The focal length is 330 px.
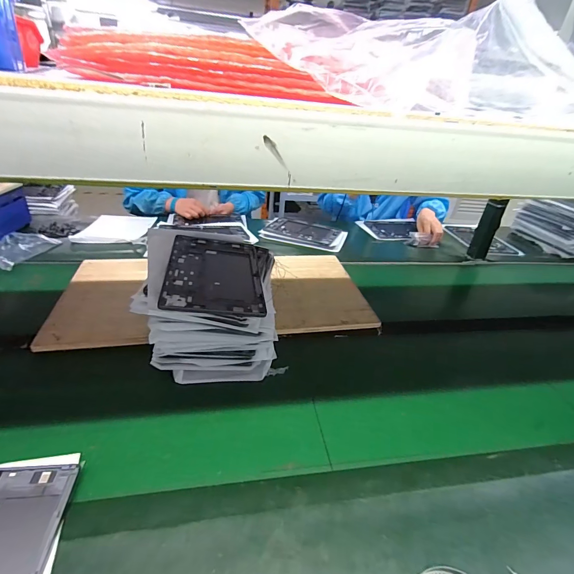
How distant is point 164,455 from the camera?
1.611 ft

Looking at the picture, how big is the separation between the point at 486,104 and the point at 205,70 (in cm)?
26.4

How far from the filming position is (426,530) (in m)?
0.435

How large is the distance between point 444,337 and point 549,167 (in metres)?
0.609

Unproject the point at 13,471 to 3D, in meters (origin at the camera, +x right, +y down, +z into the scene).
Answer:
(-0.354, 0.238, 0.431)

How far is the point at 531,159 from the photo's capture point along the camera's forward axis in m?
0.272

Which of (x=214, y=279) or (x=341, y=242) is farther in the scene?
(x=341, y=242)

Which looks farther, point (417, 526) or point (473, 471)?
point (473, 471)

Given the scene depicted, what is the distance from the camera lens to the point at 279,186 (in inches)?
9.62

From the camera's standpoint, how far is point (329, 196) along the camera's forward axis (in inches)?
56.23

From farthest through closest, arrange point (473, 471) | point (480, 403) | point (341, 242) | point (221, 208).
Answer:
point (221, 208)
point (341, 242)
point (480, 403)
point (473, 471)

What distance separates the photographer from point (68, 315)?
26.99 inches

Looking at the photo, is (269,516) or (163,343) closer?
(269,516)

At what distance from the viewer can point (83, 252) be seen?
0.955 meters

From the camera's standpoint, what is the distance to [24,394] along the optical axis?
68.0 cm

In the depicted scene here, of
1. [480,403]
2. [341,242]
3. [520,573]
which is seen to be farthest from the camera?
[341,242]

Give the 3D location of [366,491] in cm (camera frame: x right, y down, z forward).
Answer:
(11.1, 28.4, 46.3)

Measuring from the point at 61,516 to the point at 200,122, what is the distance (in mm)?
472

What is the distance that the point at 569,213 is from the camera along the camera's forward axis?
1.126 m

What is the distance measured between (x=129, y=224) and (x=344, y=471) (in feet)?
3.366

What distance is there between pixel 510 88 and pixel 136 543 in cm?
62.1

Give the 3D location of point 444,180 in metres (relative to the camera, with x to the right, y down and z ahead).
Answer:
(0.128, -0.086, 0.270)

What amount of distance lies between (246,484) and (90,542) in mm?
186
